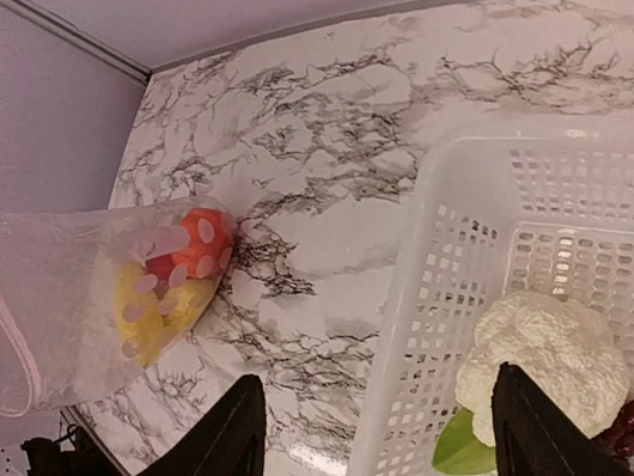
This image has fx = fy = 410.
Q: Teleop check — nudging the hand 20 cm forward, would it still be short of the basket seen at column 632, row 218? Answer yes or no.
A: No.
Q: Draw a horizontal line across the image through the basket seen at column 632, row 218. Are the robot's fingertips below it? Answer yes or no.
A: Yes.
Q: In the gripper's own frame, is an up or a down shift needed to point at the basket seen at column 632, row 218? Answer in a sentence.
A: It's down in the gripper's frame.
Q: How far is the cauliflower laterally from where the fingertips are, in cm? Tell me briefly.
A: Maybe 10.9 cm to the right.
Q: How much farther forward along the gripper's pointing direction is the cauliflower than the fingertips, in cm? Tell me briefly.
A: Roughly 8.8 cm ahead of the tips.
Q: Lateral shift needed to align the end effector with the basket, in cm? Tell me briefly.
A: 18.4 cm to the right, roughly.
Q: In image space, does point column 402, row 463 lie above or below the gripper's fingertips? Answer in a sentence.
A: In the picture, point column 402, row 463 is below the gripper's fingertips.
